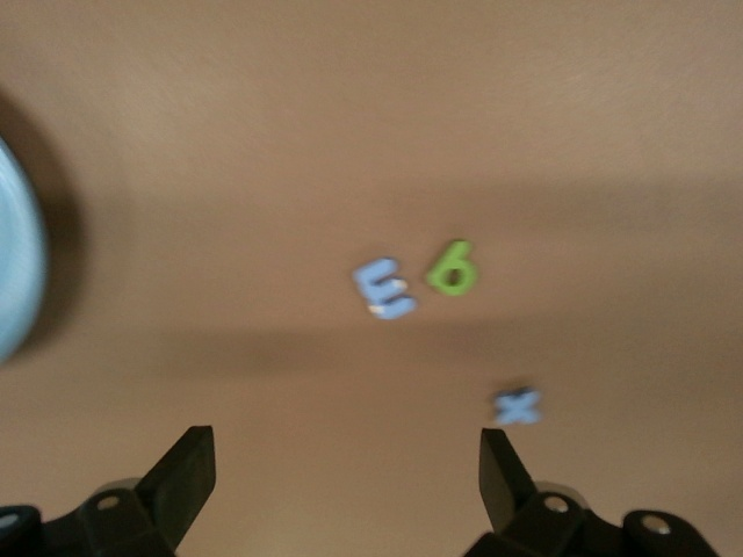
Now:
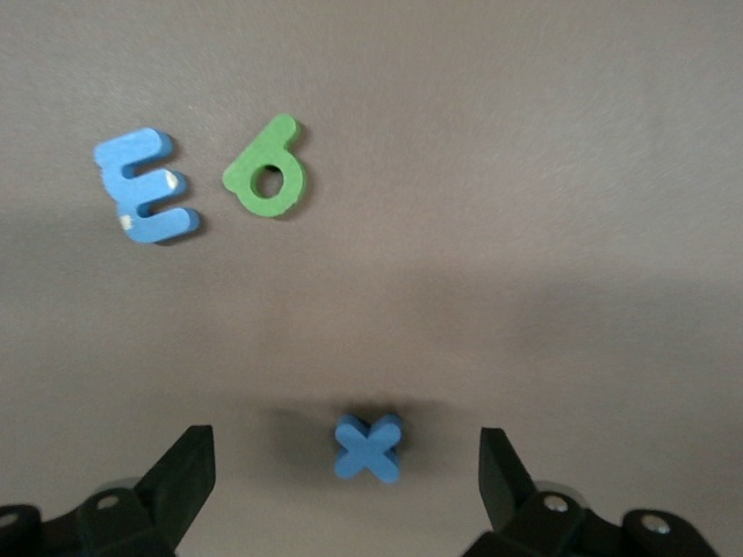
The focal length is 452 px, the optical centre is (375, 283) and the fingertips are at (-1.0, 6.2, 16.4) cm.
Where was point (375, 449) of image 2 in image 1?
[524, 406]
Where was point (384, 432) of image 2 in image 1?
[528, 397]
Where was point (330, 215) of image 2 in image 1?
[488, 288]
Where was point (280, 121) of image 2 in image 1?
[456, 245]
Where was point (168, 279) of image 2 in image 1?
[403, 335]
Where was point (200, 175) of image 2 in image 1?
[414, 277]
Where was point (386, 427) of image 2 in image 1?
[530, 395]
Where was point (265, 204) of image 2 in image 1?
[452, 289]
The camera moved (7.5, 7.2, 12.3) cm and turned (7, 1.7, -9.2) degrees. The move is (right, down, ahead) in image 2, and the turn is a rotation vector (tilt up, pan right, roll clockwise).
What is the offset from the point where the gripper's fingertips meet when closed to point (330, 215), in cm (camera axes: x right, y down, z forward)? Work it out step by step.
Same point in image 1: (488, 288)
Lens distortion: small
With the camera's turn undone = (488, 288) rotated by (-7, -1.7, 9.2) degrees = (468, 360)
Shift in y = 360 - 215 = 145 px
Pixels from centre = 360 - 283 = 77 px
Depth = (focal length * move down - pixels from centre * move ahead) / shift = (452 * 7.2 - 77 * 12.3) / 145 = (3254.4 - 947.1) / 145 = 2307.3 / 145 = 15.9 cm
Right of the camera = (x - centre x) * depth / focal length = (330 - 375) * 15.9 / 452 = -1.6 cm
Down from the camera = (y - centre y) * depth / focal length = (215 - 283) * 15.9 / 452 = -2.4 cm
Offset = (right, down, depth) - fingertips = (-1.6, -2.4, 15.9) - (-1.0, 6.2, 16.4) = (-0.6, -8.6, -0.5) cm
Between the fingers? no
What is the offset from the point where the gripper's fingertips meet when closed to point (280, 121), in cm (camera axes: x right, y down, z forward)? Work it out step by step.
Same point in image 1: (456, 245)
Lens distortion: small
With the camera's turn undone = (456, 245) rotated by (-7, -1.7, 9.2) degrees = (443, 312)
Shift in y = 312 - 121 = 191 px
Pixels from centre = 312 - 283 = 29 px
Depth = (focal length * move down - pixels from centre * move ahead) / shift = (452 * 7.2 - 29 * 12.3) / 191 = (3254.4 - 356.7) / 191 = 2897.7 / 191 = 15.2 cm
Right of the camera = (x - centre x) * depth / focal length = (280 - 375) * 15.2 / 452 = -3.2 cm
Down from the camera = (y - centre y) * depth / focal length = (121 - 283) * 15.2 / 452 = -5.4 cm
Offset = (right, down, depth) - fingertips = (-3.2, -5.4, 15.2) - (-1.0, 6.2, 16.4) = (-2.2, -11.6, -1.2) cm
Between the fingers? no
